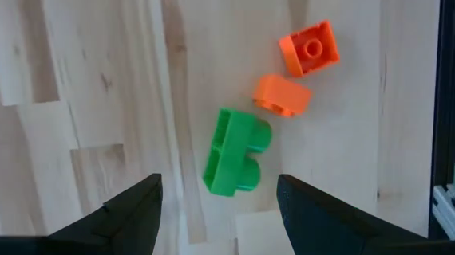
Q: If we want the gripper closer to the orange block at pixel x=308, y=45, do we nudge it right or left?
(1) left
(2) right
A: (2)
Q: Tell me the move, in the camera's own directions (left/right, up/down, forward/back), that brings the green block at pixel x=243, y=135 to where the orange block at pixel x=308, y=45 is.
(1) right 2.0 inches; down 2.7 inches; forward 0.2 inches
(2) left 2.0 inches; down 2.7 inches; forward 0.2 inches
(3) left 2.0 inches; up 2.7 inches; forward 0.2 inches
(4) right 2.0 inches; up 2.7 inches; forward 0.2 inches
A: (4)
